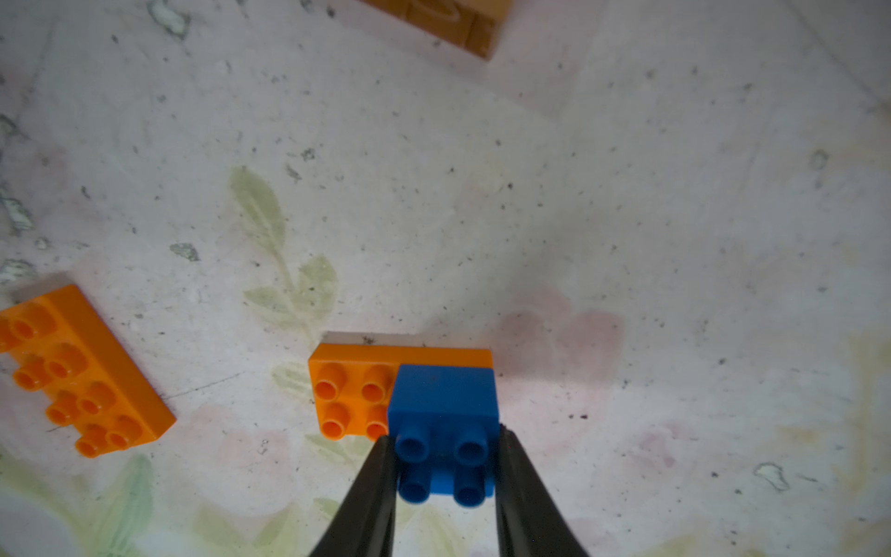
If this photo were rotated 90 degrees counterclockwise, would the orange brick at pixel x=97, y=362 end up above or below the blue brick at pixel x=443, y=403?
Answer: below
If I'm facing the camera, should I look to my right or left of the blue brick at pixel x=443, y=403 to find the orange brick at pixel x=97, y=362?
Answer: right
